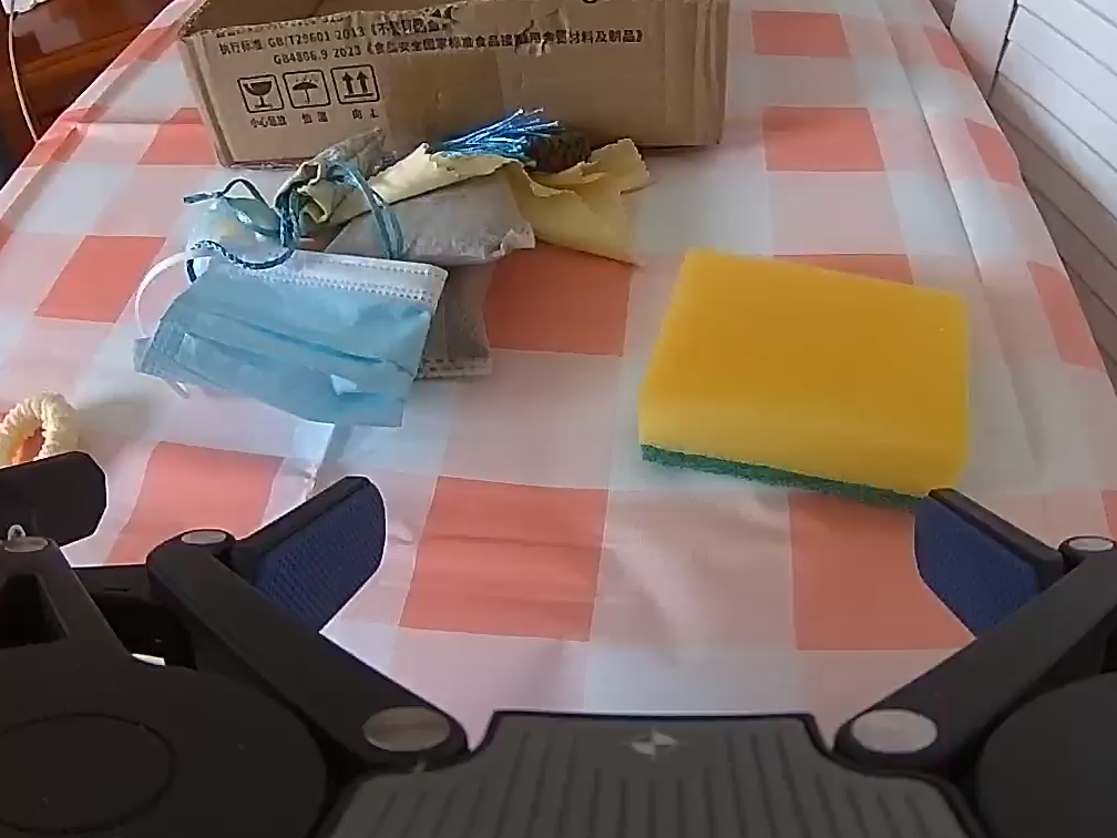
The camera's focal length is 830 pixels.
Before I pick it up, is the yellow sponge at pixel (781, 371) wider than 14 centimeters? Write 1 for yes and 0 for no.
0

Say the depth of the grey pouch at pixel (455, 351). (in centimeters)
28.3

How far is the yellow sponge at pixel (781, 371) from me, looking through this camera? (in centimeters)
24.3

